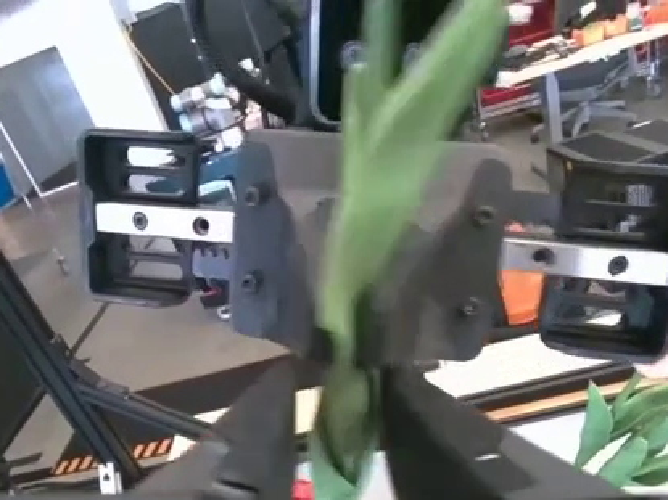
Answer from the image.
**Question:** Find the left/right offset of the green leaf at (596, 434) relative to the tips of the gripper.
**Answer:** 19.0 cm to the right.

**Question:** The green leaf at (596, 434) — how far ahead of the fingertips along the approach axis?
**Answer:** 19.0 cm.

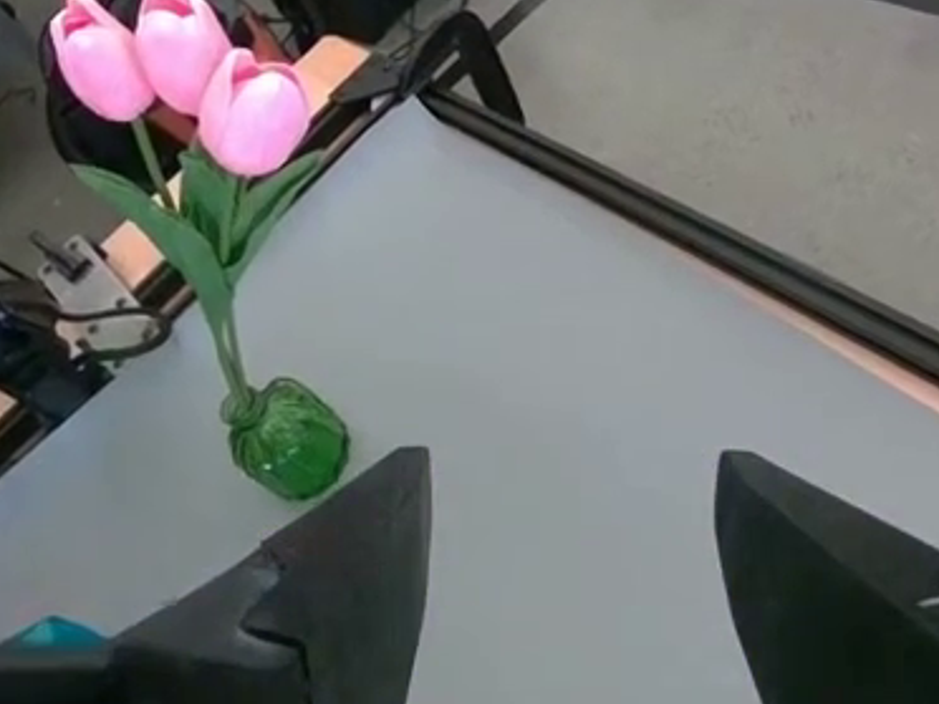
**Question:** Find the left/right offset of the green stem at (137, 122) relative to the tips of the gripper.
**Answer:** 15.5 cm to the left.

**Question:** The flower at (183, 44) — how far ahead of the fingertips along the approach axis?
**Answer:** 20.9 cm.

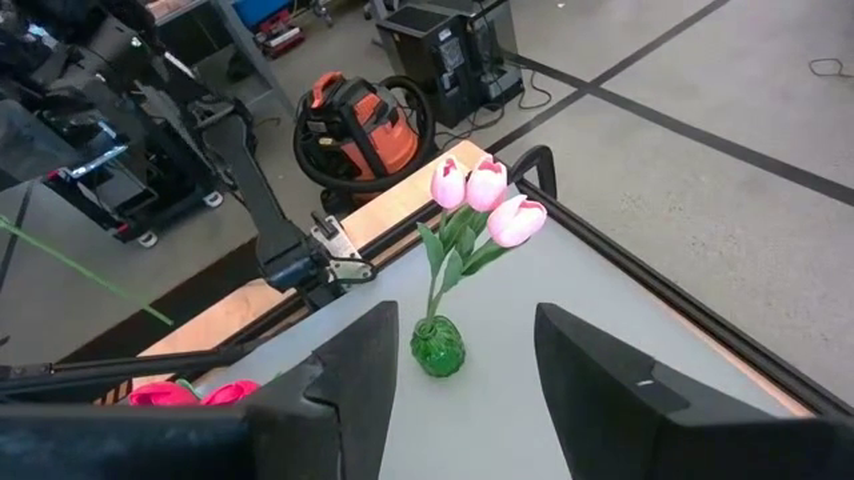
**Question:** Find the left/right offset of the green leaf at (431, 240) relative to the tips of the gripper.
**Answer:** 0.9 cm to the left.

**Question:** The green leaf at (431, 240) — how far ahead of the fingertips along the approach axis?
**Answer:** 27.7 cm.

